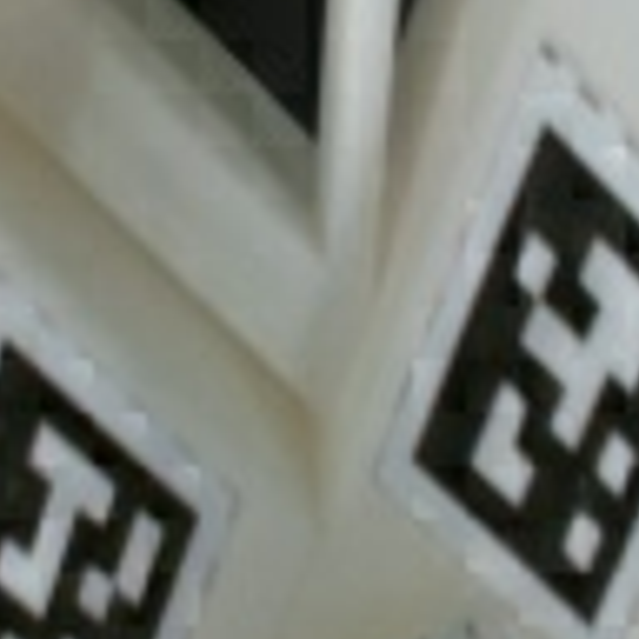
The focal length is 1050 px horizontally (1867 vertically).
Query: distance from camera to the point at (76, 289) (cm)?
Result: 9.0
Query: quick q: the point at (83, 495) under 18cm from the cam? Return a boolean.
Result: True
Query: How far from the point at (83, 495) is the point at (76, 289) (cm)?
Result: 1.1
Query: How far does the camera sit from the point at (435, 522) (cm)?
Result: 9.5
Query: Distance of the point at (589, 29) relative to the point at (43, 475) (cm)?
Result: 5.1
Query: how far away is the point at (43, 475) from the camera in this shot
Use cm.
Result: 9.1
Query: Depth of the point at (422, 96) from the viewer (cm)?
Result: 9.9
